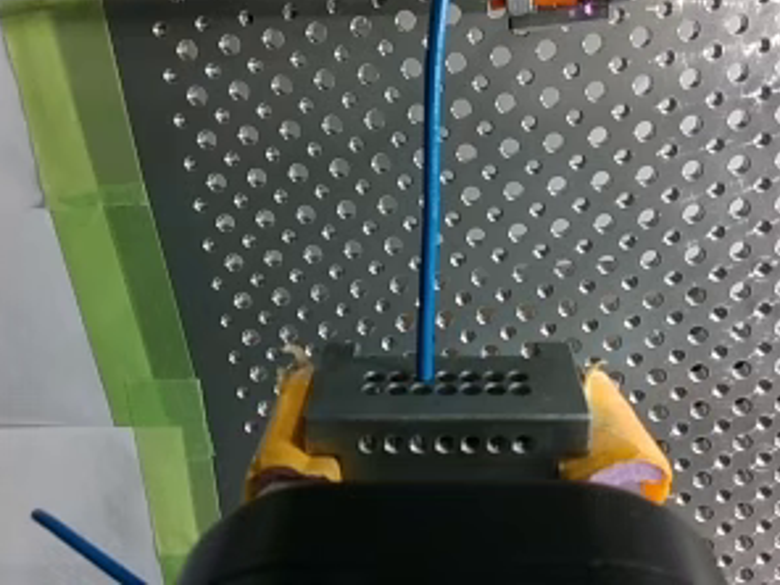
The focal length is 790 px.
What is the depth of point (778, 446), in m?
0.400
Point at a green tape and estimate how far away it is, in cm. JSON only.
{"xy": [54, 25], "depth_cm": 36.1}
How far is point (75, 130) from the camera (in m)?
0.376
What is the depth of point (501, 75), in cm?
35.2
